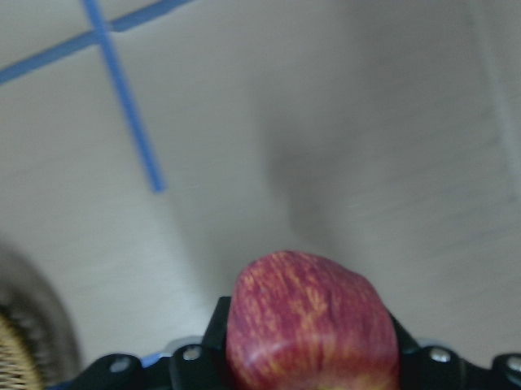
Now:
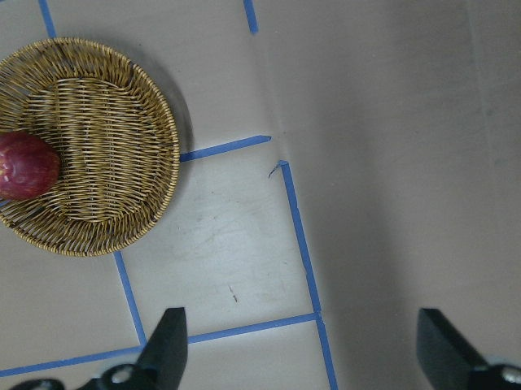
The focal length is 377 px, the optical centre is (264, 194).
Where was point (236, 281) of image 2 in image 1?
out of view
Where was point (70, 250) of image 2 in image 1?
out of view
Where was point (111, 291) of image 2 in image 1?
out of view
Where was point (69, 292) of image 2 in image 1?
out of view
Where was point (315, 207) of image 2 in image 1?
out of view
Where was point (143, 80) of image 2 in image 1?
out of view
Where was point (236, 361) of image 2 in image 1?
out of view
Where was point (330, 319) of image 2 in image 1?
out of view
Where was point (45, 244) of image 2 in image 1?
out of view
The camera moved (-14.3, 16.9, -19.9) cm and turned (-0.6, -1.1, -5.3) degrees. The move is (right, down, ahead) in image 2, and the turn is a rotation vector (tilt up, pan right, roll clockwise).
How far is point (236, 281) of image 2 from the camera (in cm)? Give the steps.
In image 1: out of view, so can't triangulate
Depth by eye ≈ 47.8 cm
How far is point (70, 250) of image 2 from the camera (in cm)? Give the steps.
In image 1: out of view, so can't triangulate
Depth by eye ≈ 46.0 cm
